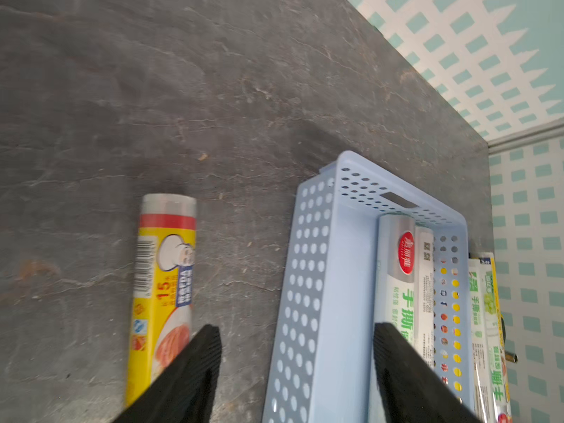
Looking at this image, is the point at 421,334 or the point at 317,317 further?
the point at 421,334

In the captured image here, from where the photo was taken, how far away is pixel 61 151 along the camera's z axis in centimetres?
18.4

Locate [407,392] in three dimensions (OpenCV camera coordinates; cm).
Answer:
(3.6, 4.9, 6.8)

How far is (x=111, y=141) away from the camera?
20.0cm

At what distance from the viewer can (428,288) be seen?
0.319 m

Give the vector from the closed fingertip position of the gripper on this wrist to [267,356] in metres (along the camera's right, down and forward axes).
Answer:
(-0.019, 0.088, 0.147)

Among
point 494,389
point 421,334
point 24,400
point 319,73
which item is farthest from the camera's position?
point 494,389

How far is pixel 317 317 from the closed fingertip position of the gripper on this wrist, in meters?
0.103

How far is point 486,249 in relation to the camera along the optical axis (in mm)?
547

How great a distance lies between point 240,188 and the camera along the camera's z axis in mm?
251

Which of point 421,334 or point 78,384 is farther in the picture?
point 421,334

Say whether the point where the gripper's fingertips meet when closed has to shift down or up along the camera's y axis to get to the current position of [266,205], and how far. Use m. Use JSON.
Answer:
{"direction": "up", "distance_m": 0.055}

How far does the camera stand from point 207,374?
0.087 meters

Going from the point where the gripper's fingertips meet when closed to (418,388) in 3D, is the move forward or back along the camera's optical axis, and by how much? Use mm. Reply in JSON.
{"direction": "back", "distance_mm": 34}

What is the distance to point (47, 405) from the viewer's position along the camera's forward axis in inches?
6.52

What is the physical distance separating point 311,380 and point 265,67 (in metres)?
0.306

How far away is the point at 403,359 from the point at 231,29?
1.055ft

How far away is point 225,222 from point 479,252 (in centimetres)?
59.2

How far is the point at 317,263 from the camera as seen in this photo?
0.208 meters

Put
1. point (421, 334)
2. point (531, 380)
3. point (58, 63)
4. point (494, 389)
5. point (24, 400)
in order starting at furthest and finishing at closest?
point (531, 380) > point (494, 389) > point (421, 334) > point (58, 63) > point (24, 400)

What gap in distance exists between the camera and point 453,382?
0.963 ft

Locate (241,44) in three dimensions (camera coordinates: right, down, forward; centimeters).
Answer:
(-4.7, -18.2, 27.3)

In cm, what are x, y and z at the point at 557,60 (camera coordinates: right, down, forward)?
(54.8, -28.2, 43.8)

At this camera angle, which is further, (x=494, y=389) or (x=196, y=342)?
(x=494, y=389)

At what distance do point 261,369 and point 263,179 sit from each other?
182mm

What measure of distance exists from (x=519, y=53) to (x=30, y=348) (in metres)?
0.788

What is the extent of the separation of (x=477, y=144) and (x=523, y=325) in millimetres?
435
